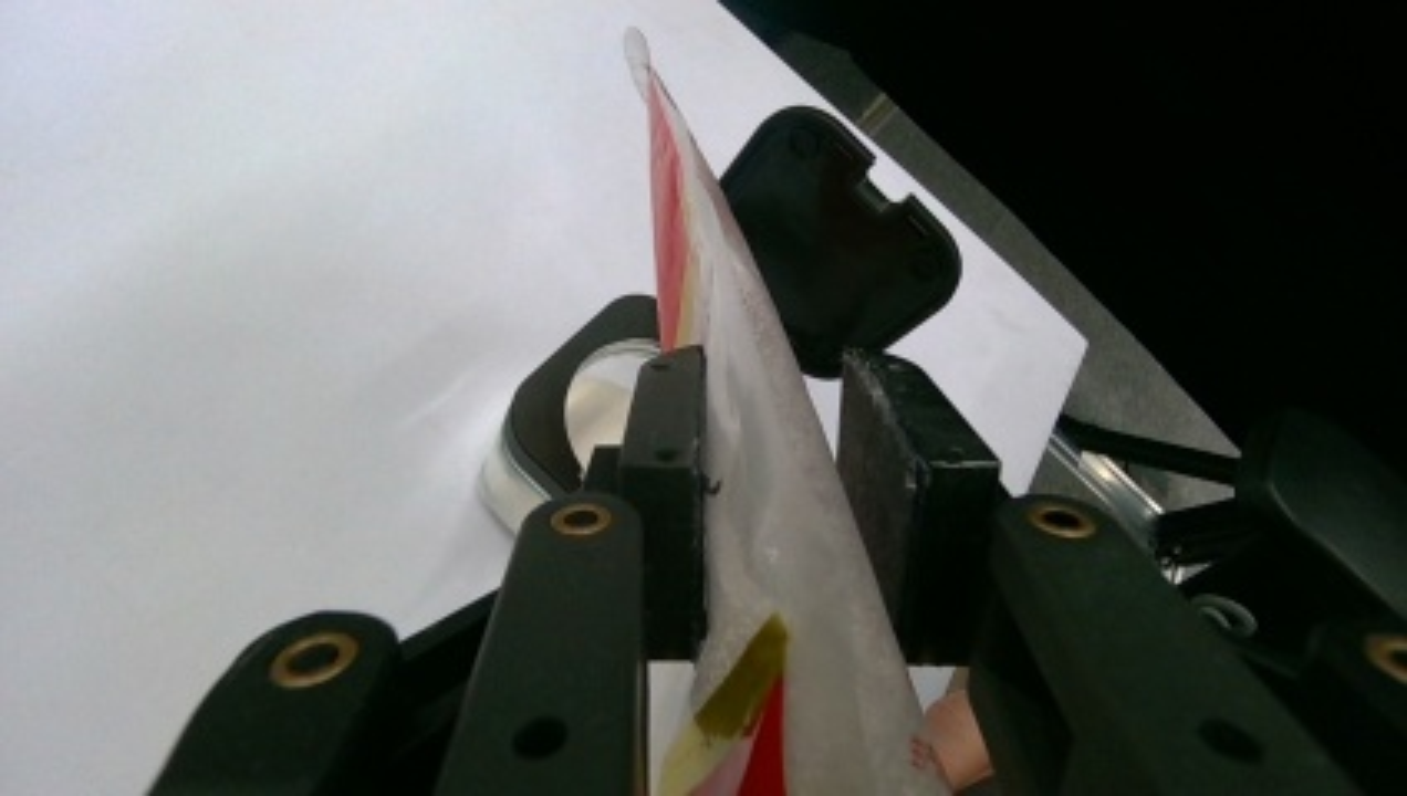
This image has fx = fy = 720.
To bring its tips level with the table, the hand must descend 188 millimetres.
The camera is 283 millimetres above the table.
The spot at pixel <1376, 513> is 92 millimetres above the table.
